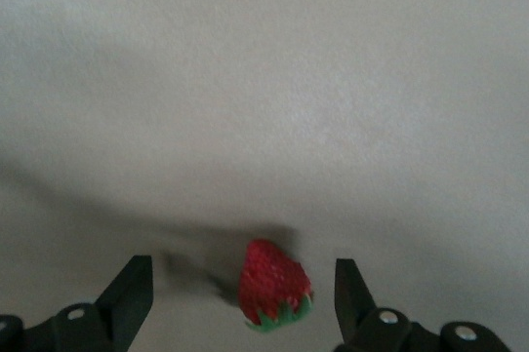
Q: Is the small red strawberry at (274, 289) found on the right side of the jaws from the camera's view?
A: yep
